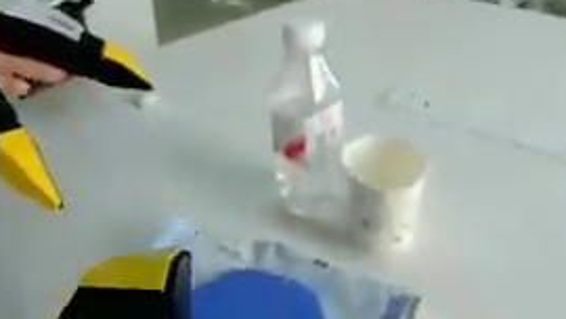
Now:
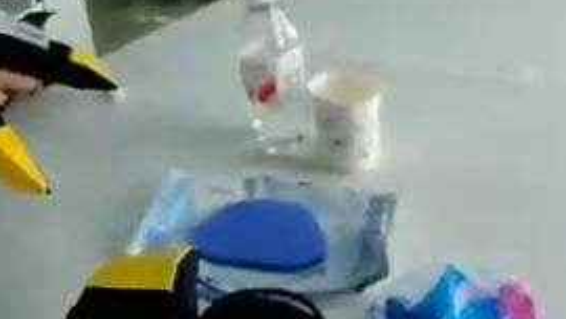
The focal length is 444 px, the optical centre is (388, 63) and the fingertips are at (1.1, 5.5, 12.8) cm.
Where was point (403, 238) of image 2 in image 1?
out of view
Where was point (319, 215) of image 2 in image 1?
[328, 307]
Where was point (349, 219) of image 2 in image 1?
out of view
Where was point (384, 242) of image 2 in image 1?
out of view
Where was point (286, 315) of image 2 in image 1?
out of view
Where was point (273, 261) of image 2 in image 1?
out of view
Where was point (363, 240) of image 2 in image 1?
out of view
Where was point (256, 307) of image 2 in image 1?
out of view
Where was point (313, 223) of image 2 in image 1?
[319, 315]
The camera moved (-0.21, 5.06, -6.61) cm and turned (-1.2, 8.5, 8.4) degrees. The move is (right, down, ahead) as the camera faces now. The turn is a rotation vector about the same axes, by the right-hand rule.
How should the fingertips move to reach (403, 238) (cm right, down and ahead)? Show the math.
Match in image 1: out of view, so can't triangulate
Depth by eye ≈ 33.0 cm
Right of the camera ≈ 1.2 cm
Down from the camera ≈ 13.7 cm
From the fingertips = (right, down, depth) - fingertips = (1.2, 13.7, 33.0) - (1.1, 5.5, 12.8) = (0.1, 8.2, 20.2) cm
If I closed now, would that point be between the fingertips? no
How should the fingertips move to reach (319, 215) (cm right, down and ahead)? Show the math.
Match in image 1: (328, 307)
Lens distortion: too large to triangulate
Depth by eye ≈ 34.7 cm
Right of the camera ≈ -5.6 cm
Down from the camera ≈ 12.4 cm
From the fingertips = (right, down, depth) - fingertips = (-5.6, 12.4, 34.7) - (1.1, 5.5, 12.8) = (-6.7, 6.9, 21.9) cm
If I closed now, would that point be between the fingertips? no
